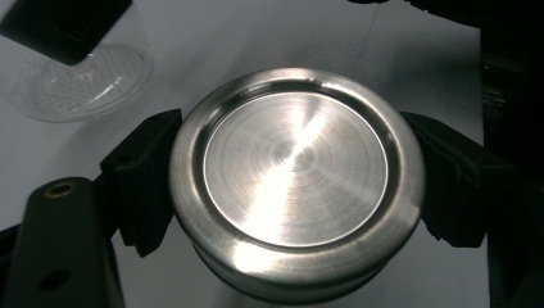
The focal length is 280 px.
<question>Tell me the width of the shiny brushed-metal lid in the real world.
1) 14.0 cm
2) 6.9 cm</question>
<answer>2</answer>
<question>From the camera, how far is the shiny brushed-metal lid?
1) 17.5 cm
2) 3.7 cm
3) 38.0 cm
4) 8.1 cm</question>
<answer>4</answer>
